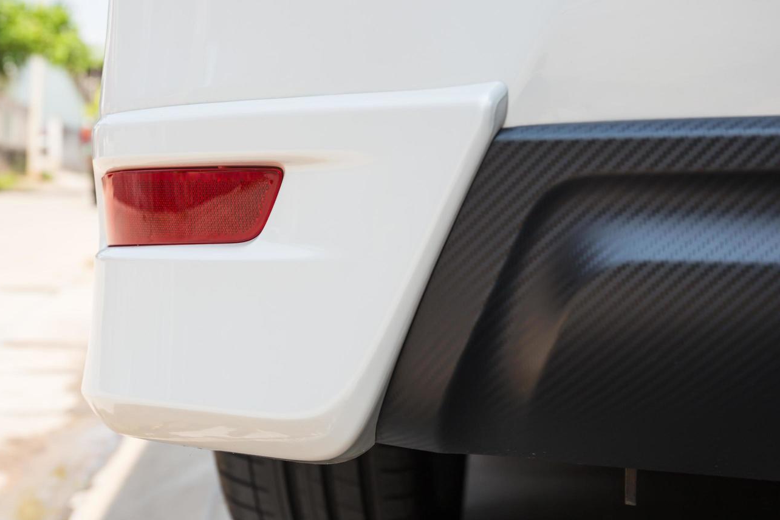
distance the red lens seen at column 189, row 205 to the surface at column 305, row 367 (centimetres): 15.3
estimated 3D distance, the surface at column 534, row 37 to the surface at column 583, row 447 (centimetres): 28.1
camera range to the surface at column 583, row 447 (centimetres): 93.5
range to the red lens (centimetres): 100.2
